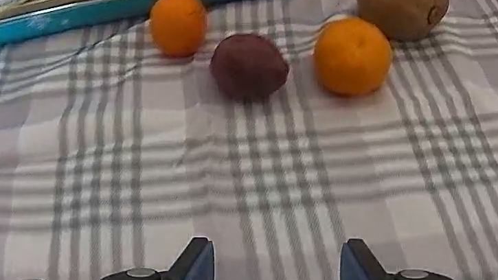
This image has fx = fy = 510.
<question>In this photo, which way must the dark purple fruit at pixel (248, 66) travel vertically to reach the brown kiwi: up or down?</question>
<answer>Up</answer>
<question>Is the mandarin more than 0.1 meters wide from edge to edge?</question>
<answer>Nope</answer>
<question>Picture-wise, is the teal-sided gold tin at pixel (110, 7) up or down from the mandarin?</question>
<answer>Up</answer>
